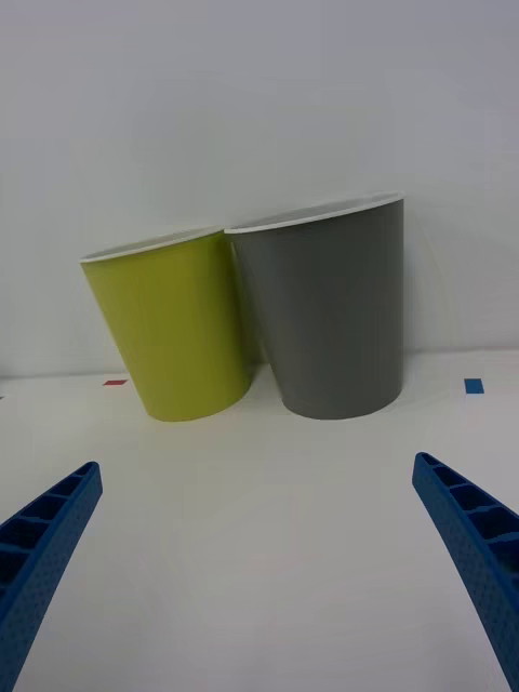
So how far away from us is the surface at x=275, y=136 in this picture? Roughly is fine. 54 cm
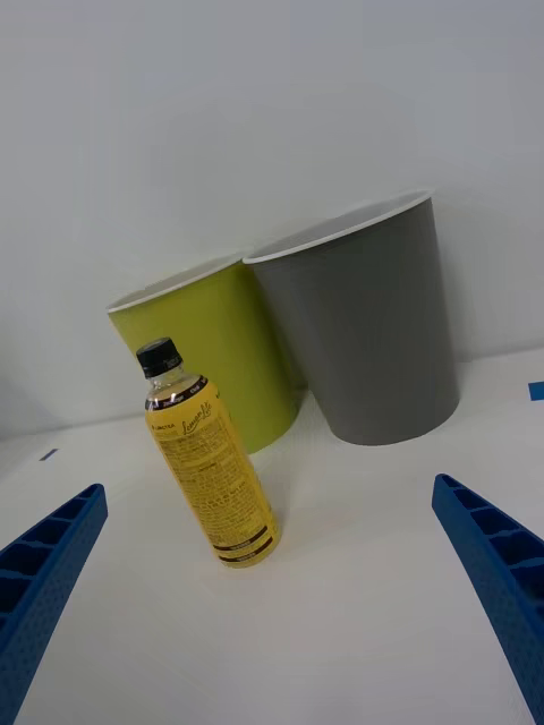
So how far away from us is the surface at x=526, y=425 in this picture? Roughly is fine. 42 cm
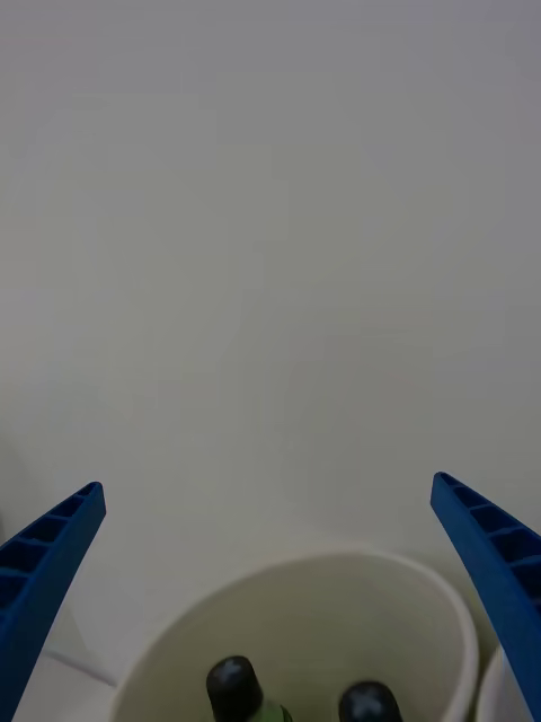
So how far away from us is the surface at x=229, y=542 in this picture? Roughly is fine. 40 cm
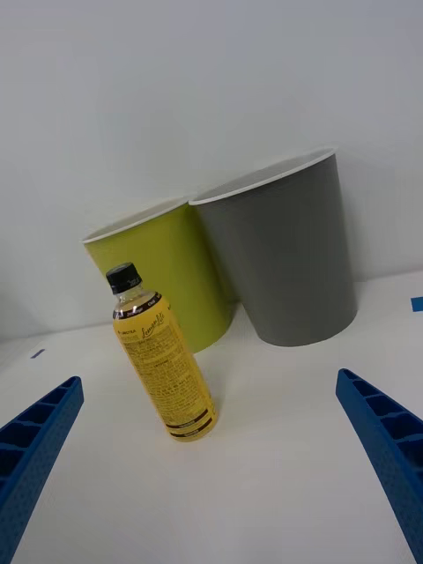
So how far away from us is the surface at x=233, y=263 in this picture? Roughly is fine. 45 cm
